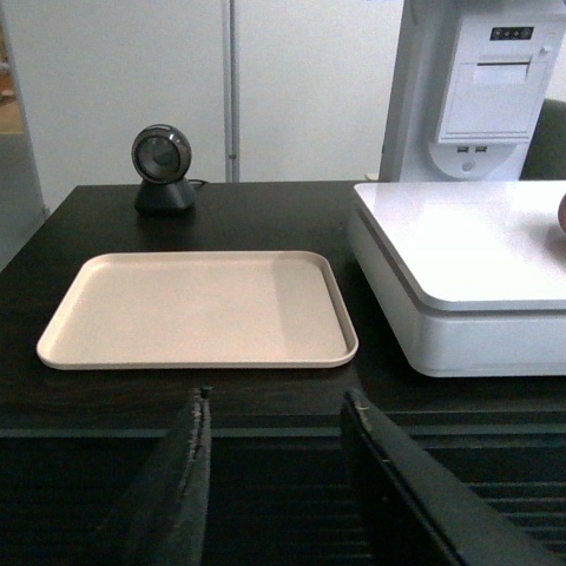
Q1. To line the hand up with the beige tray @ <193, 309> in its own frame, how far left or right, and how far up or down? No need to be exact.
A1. left 45 mm, then down 207 mm

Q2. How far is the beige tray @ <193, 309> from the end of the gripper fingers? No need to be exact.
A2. 416 mm

